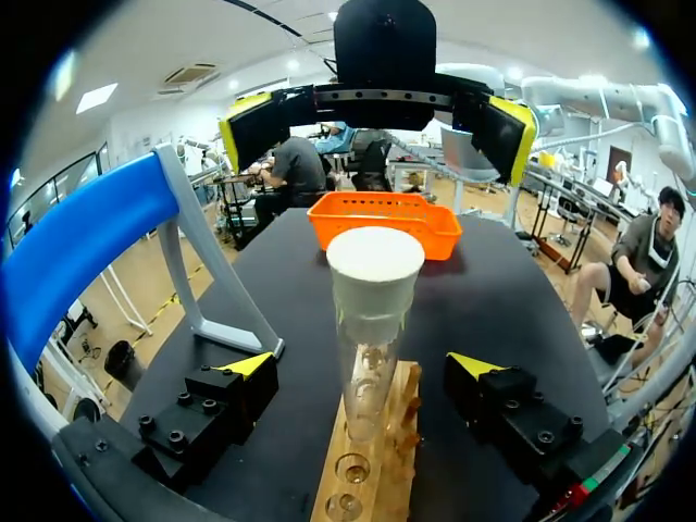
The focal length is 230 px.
Is the surface at x=343, y=140 set back farther from the camera than the surface at x=534, y=305? True or false?
Answer:
True.
What is the direct line distance between the surface at x=534, y=305 and the surface at x=283, y=263 in centimeters? Use a full sentence.
Answer:
Between the surface at x=534, y=305 and the surface at x=283, y=263, the distance is 48.4 cm.
Please tell me the depth of the surface at x=265, y=332 as seen from the camera. Answer in centimeters. Use a full sentence.
Answer:
The picture puts the surface at x=265, y=332 at a depth of 25.6 cm.
If you measured straight from the surface at x=408, y=417 to the surface at x=265, y=332 with a ruler, what would you get in centimeters? Use a full sentence.
Answer:
The 3D distance between the surface at x=408, y=417 and the surface at x=265, y=332 comes to 18.5 cm.
Which sits further from the lens, the surface at x=283, y=263 or the surface at x=460, y=306? Use a full sentence.
Answer:
Of the surface at x=460, y=306 and the surface at x=283, y=263, the more remote from the camera is the surface at x=283, y=263.
